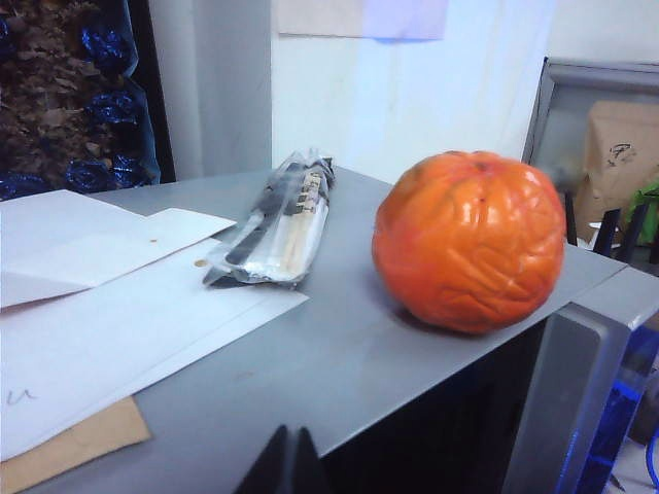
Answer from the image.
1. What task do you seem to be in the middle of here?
Possibly approaching tabletop objects to grasp
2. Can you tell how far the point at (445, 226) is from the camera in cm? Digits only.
16.7
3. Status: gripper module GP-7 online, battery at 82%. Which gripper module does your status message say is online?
GP-7
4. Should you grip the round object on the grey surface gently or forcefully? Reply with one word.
Gently
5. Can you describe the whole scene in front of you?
A grey surface holds a round, wrinkled orange object, a clear plastic packet and some sheets of white paper. Behind it are pale walls, a dark panel with shiny blue decorations at the left, and a brown paper bag at the right. The dark tips of a gripper show at the bottom edge.
